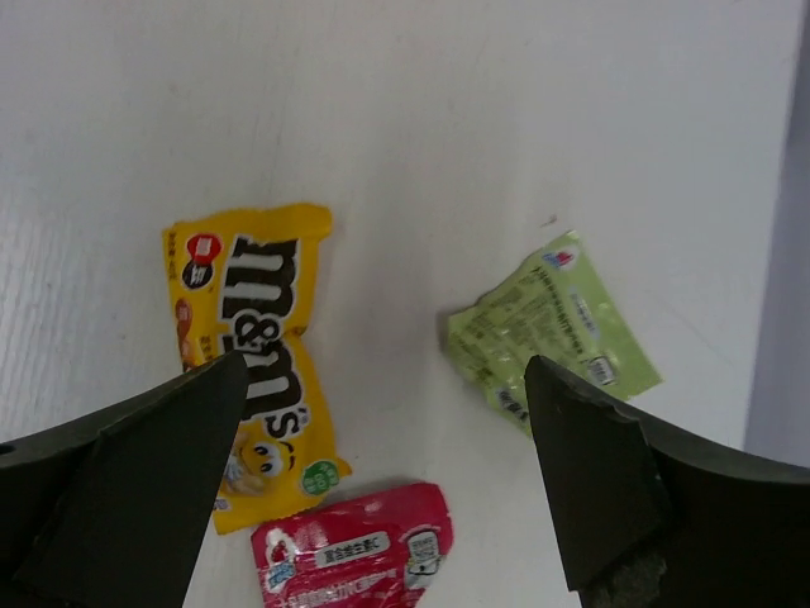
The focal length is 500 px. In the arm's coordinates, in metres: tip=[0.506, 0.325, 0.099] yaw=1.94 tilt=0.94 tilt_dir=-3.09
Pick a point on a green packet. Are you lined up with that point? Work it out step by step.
Green packet: at (552, 309)
Going straight down, the gripper lands at: (325, 347)
Error right in the picture ≈ 0.108 m
Error up in the picture ≈ 0.017 m
Picture right, in the arm's axes = (cos(yaw), sin(yaw)) = (cos(1.94), sin(1.94)) = (-0.361, 0.933)
Picture up, in the arm's axes = (-sin(yaw), cos(yaw)) = (-0.933, -0.361)
Move = error right × picture right + error up × picture up = 0.108 × (-0.361, 0.933) + 0.017 × (-0.933, -0.361) = (-0.055, 0.095) m
New position = tip + move = (0.506, 0.325) + (-0.055, 0.095) = (0.451, 0.420) m
Distance to move = √((-0.055)² + 0.095²) = 0.110 m
Lined up (within 0.02 m)? 0.110 ≥ 0.02, so no
